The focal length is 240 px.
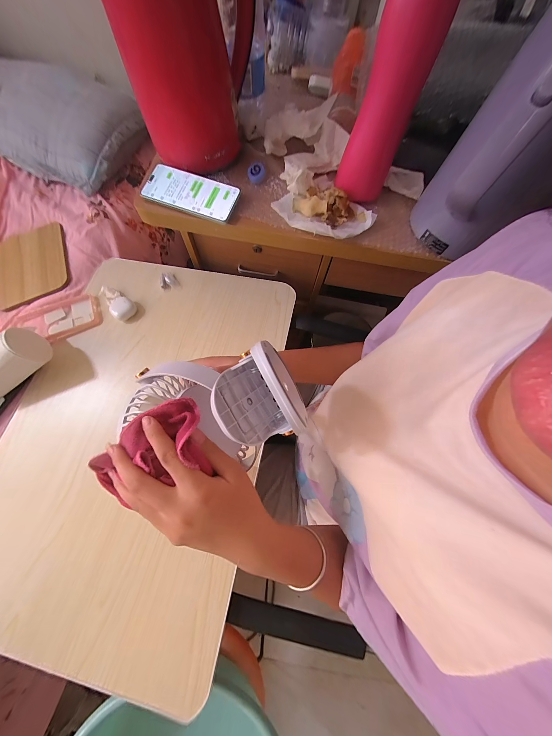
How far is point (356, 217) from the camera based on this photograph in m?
0.411

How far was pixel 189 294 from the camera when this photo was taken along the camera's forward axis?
1.743 feet

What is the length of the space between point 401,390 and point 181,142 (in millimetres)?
534

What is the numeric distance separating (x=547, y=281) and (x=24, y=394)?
748mm

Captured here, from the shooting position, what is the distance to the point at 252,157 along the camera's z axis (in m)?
0.435

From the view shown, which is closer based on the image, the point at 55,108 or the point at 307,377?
the point at 307,377

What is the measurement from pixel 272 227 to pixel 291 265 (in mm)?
163

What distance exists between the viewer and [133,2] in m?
0.293

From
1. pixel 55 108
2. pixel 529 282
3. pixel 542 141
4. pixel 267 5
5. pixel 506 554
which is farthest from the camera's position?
pixel 55 108

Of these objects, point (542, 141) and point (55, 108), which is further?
point (55, 108)

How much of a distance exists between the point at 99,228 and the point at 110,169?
148mm

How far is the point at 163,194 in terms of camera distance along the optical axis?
0.394 meters

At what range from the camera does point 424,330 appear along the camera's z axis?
260 mm

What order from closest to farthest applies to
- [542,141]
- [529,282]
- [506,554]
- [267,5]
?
[506,554] → [529,282] → [542,141] → [267,5]

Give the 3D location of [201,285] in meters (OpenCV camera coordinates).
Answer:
(-0.167, -0.184, 0.532)

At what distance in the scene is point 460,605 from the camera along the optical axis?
15.8 cm

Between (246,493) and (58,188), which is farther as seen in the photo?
(58,188)

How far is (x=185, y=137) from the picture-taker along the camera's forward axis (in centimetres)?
40.6

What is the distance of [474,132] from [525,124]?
0.459 ft

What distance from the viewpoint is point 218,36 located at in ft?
1.063

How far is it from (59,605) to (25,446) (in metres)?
0.257

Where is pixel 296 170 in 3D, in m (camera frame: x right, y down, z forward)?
(0.034, -0.334, 0.400)

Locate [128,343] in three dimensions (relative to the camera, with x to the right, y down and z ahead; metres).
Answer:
(-0.311, -0.051, 0.499)
